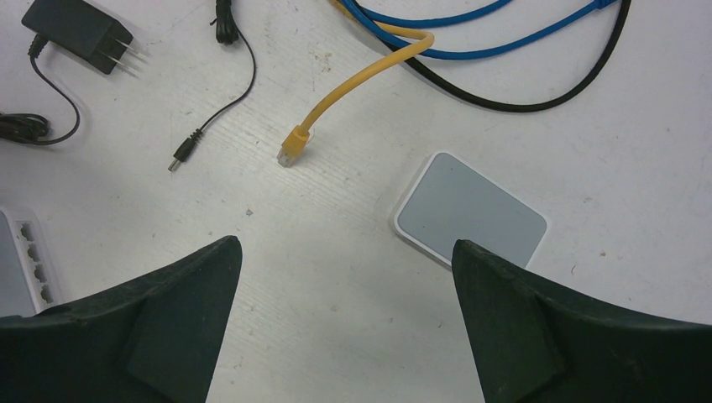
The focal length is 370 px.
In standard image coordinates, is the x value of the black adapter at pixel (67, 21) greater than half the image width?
No.
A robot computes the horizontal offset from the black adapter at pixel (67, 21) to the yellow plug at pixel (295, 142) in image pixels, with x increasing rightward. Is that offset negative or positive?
Positive.
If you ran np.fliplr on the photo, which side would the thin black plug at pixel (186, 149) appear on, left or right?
Right.
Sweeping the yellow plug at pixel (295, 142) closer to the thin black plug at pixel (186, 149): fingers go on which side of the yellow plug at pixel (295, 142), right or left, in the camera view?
Right.
